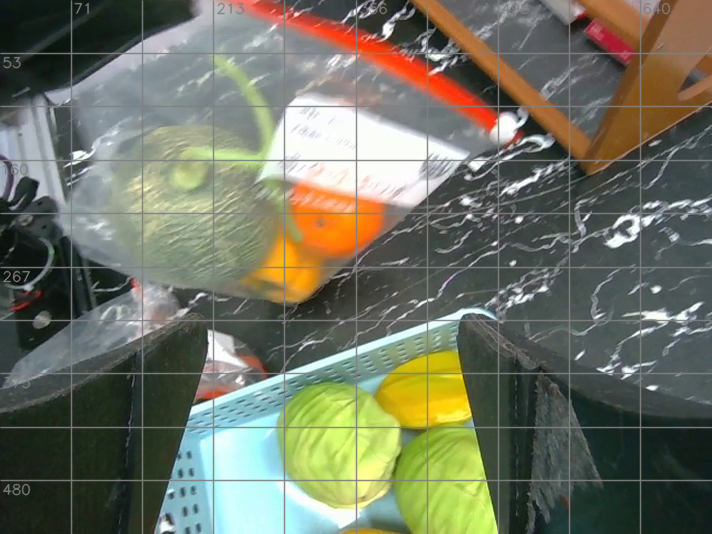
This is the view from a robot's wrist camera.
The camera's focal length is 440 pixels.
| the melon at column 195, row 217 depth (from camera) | 11 in |
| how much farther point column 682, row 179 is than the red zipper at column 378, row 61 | 8 in |
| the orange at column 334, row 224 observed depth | 11 in |
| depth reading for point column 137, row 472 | 4 in |
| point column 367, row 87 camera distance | 9 in |
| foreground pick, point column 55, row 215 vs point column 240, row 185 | point column 240, row 185 |
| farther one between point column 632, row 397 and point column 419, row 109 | point column 419, row 109 |
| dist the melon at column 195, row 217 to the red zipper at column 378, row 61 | 6 in |
